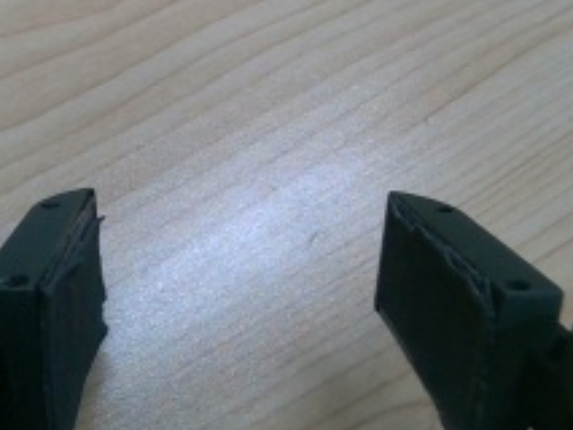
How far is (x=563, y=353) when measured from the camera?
75 millimetres

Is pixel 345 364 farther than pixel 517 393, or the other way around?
pixel 345 364

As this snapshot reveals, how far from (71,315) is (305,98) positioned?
0.092 metres

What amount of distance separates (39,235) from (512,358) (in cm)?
6.6

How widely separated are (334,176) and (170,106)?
4.3 cm

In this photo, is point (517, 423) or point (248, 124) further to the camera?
point (248, 124)

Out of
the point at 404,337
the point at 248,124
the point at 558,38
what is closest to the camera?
the point at 404,337

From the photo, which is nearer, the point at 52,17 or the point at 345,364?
the point at 345,364

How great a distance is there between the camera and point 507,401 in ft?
0.260

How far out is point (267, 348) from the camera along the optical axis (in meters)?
0.117

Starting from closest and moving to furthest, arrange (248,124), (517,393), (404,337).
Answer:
(517,393) → (404,337) → (248,124)

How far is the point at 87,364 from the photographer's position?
9.0 cm

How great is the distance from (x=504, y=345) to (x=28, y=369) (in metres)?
0.060

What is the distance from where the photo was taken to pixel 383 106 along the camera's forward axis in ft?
0.519

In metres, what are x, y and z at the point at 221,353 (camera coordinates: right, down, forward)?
(-0.013, 0.028, 0.114)

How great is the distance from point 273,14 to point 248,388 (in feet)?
0.337

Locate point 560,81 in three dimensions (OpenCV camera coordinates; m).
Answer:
(0.077, -0.038, 0.181)

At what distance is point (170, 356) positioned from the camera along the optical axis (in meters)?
0.111

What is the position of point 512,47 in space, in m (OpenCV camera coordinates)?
(0.065, -0.049, 0.183)

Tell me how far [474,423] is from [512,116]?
10.9cm

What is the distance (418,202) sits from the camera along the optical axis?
0.099m

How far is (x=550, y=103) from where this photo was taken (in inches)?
6.88

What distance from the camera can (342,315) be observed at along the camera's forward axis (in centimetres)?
12.6
